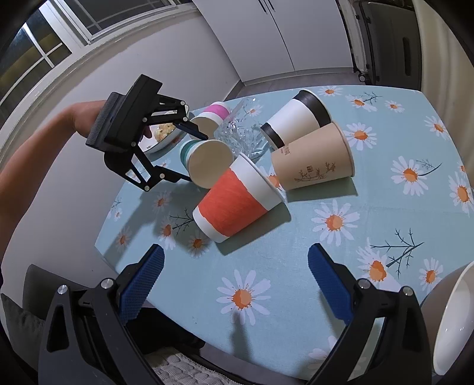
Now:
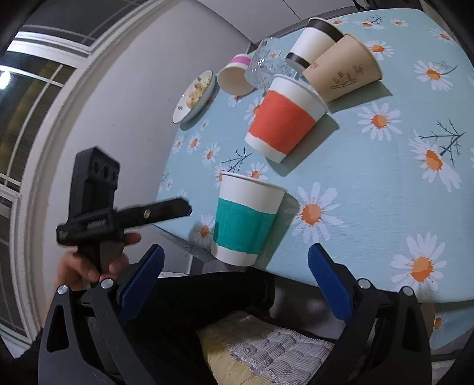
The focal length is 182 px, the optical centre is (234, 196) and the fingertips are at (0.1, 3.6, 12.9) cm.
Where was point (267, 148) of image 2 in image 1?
[211, 229]
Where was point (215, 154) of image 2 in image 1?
[165, 203]
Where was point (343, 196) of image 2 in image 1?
[275, 290]
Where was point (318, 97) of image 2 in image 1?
[277, 190]
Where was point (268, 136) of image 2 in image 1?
[215, 218]
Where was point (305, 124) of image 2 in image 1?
[255, 213]
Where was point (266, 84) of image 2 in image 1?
[234, 148]
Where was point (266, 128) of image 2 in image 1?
[215, 210]
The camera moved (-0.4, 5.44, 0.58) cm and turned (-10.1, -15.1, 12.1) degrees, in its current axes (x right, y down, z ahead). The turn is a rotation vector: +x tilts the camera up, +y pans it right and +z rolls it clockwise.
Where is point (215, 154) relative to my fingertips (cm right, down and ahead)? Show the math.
Same point in image 1: (165, 203)
Lens distortion: too large to triangulate
Depth ≈ 35.0 cm
Right of the camera ≈ -3.9 cm
Down from the camera ≈ -8.3 cm
From the fingertips = (right, down, depth) − fingertips = (-3.9, -8.3, 35.0) − (0.1, 3.6, 12.9) = (-4.0, -11.9, 22.1) cm
Would closing now pinch that exact spot? no
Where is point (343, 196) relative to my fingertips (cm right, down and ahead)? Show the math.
Same point in image 1: (275, 290)
Lens distortion: too large to triangulate
Depth ≈ 16.0 cm
Right of the camera ≈ 10.9 cm
Down from the camera ≈ 0.0 cm
From the fingertips = (right, down, depth) − fingertips = (10.9, 0.0, 16.0) − (0.1, 3.6, 12.9) = (10.8, -3.6, 3.1) cm
Would closing now pinch that exact spot? no
